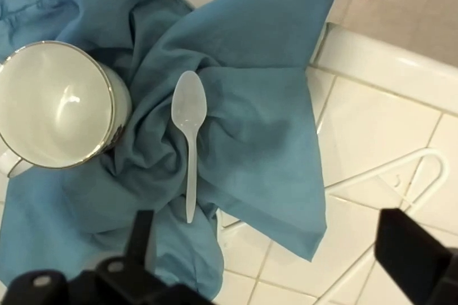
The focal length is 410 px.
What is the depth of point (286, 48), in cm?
37.3
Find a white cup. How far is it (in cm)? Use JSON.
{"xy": [59, 96], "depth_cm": 30.8}
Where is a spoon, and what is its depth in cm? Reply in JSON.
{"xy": [189, 107], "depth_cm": 34.7}
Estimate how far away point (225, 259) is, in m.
0.437
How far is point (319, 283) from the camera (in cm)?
44.4
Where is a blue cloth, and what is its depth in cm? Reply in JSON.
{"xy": [241, 40], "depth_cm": 36.5}
